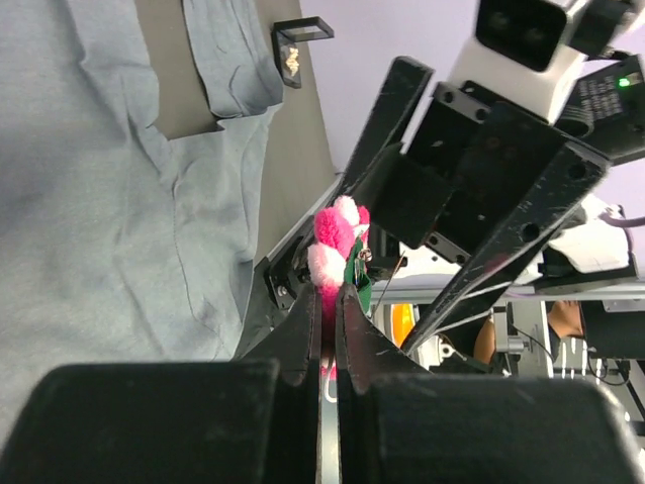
**I want the one farther from the camera, the surface at 463,235 or the surface at 220,214.**
surface at 220,214

**How much farther into the scene does the surface at 217,22 lie than the surface at 575,418 in inches? Number only.**
15.6

**Please report the distance between the lens and the surface at 100,146. [inches] Number only.**
10.0

**From where this photo was taken, how far away is the surface at 387,254 in inches? Number only.**
19.8

